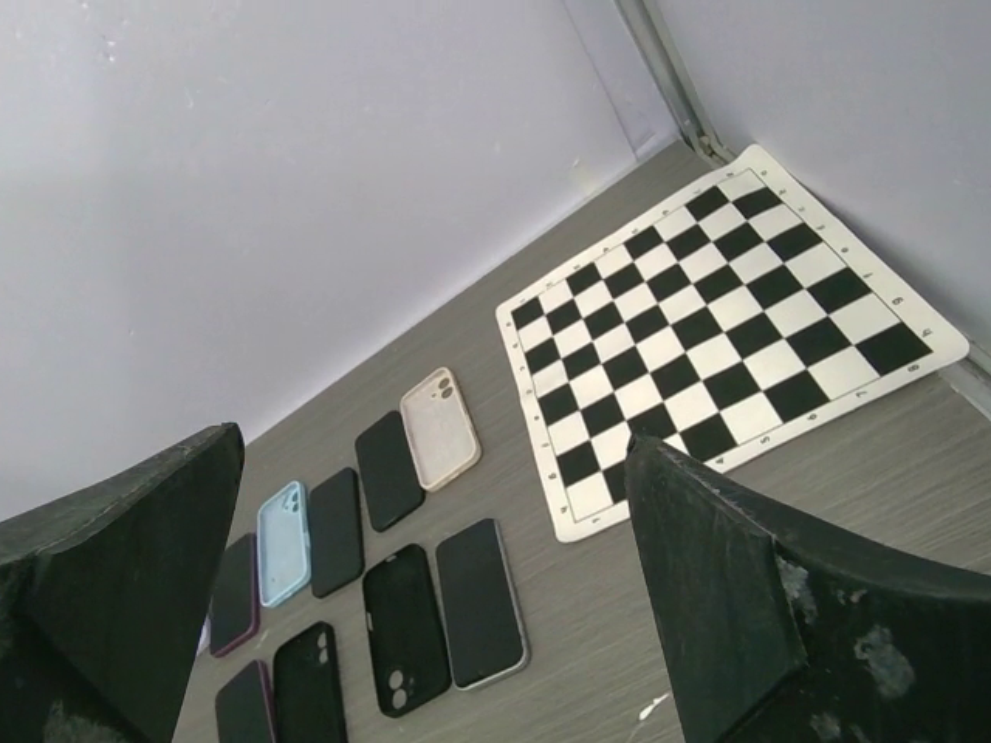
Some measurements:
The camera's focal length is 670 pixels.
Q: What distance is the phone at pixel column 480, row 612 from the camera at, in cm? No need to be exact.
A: 58cm, roughly.
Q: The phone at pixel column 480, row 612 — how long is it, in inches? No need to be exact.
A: I'd put the phone at pixel column 480, row 612 at 5in.
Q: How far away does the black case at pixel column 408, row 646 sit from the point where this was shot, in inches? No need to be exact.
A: Its depth is about 24in.
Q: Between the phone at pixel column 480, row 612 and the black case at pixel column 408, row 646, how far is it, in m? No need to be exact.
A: Roughly 0.08m.
